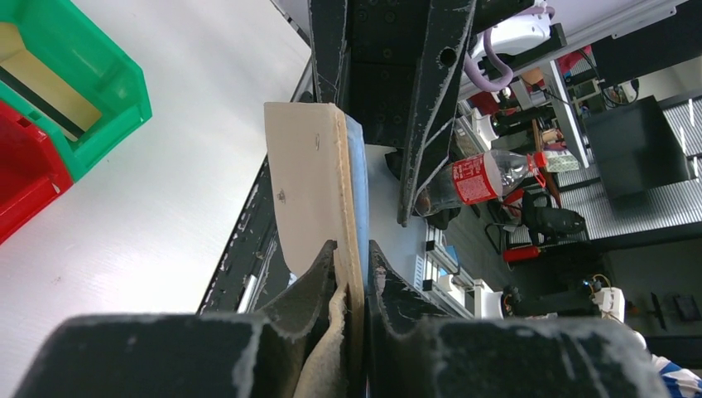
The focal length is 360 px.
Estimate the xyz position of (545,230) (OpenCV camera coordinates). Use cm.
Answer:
(197.3, 31.2, 371.6)

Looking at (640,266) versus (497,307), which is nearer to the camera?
(497,307)

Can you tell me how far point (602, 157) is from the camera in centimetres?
392.9

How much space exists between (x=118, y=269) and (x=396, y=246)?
0.566 metres

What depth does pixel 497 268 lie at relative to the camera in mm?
3824

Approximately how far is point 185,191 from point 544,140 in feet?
11.373

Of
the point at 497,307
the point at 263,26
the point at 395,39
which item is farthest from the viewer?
the point at 497,307

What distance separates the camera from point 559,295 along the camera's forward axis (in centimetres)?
95.7

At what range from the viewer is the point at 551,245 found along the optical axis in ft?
12.784

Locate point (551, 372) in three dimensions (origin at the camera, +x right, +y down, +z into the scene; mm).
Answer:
(17, 15, 31)

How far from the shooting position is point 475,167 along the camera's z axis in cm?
78.4

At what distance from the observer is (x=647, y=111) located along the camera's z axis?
380.8 cm

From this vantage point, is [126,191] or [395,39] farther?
[126,191]

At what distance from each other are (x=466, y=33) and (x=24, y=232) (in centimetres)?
41.0

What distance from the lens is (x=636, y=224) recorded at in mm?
3612

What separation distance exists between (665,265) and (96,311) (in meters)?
4.667

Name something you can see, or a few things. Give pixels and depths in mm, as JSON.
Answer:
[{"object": "green bin", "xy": [108, 99], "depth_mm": 406}]

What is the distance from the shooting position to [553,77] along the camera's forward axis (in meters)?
0.947
